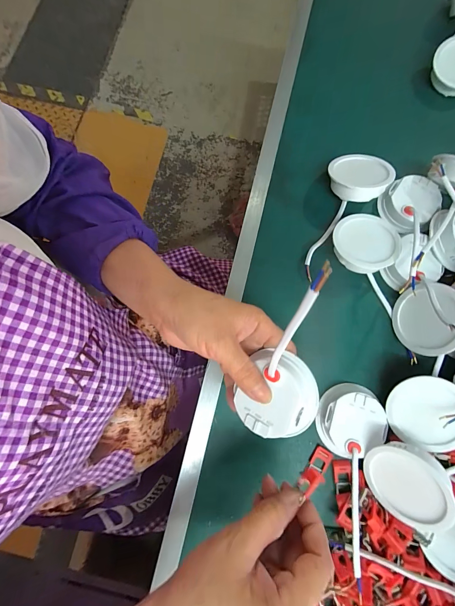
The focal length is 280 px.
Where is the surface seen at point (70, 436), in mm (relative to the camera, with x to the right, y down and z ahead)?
(-115, 99, 222)

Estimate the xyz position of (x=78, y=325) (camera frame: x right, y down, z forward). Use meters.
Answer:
(-0.111, 0.017, 0.224)

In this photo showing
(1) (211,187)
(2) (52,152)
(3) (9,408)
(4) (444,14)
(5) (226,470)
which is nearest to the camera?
(3) (9,408)

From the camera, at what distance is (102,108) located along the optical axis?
1322mm

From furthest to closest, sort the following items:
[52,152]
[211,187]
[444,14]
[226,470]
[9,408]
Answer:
[211,187] → [444,14] → [226,470] → [52,152] → [9,408]

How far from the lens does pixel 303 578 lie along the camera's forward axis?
173 millimetres

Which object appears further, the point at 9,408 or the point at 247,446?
the point at 247,446

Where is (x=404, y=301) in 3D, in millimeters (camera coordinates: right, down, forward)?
(196, -2, 299)

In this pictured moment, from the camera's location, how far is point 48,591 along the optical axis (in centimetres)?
37.0

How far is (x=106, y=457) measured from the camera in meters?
0.321

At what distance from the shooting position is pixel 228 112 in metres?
1.302

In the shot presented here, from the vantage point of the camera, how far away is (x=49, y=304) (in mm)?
202

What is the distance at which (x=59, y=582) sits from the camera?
1.253 ft

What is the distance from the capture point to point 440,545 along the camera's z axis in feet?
0.816

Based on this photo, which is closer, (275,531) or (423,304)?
(275,531)

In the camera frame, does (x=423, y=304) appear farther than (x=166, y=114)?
No

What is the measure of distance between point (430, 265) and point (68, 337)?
14.28 inches

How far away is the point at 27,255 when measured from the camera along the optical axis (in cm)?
19.5

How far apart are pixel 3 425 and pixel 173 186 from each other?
119.3 cm

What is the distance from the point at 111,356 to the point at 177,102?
1464 millimetres

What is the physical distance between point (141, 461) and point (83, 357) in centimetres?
18.3

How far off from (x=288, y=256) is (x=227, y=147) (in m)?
1.137

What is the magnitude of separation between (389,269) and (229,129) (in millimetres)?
1297
